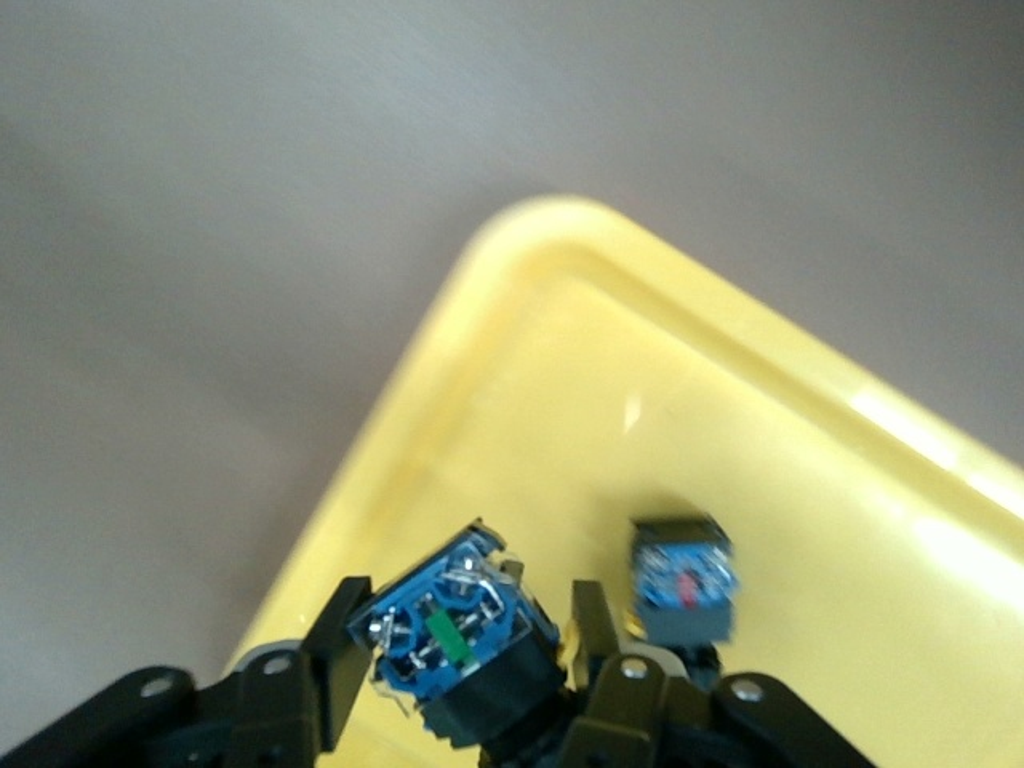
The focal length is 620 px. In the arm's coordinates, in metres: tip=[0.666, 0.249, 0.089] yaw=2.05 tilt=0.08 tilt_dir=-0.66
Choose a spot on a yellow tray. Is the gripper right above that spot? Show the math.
Yellow tray: pixel (588, 383)
Where the gripper would land: (475, 611)
Offset right in the image ≈ 0.034 m
Offset up in the image ≈ 0.049 m
Image right, in the arm's axes = (cos(yaw), sin(yaw)) = (cos(2.05), sin(2.05)) = (-0.461, 0.887)
Image up, in the arm's axes = (-sin(yaw), cos(yaw)) = (-0.887, -0.461)
Move = offset right · image right + offset up · image up = 0.034 · (-0.461, 0.887) + 0.049 · (-0.887, -0.461) = (-0.059, 0.008) m
New position = tip + move = (0.666, 0.249) + (-0.059, 0.008) = (0.607, 0.257) m
Length of the move = √((-0.059)² + 0.008²) = 0.060 m
Lined up (within 0.02 m)? 0.060 ≥ 0.02, so no
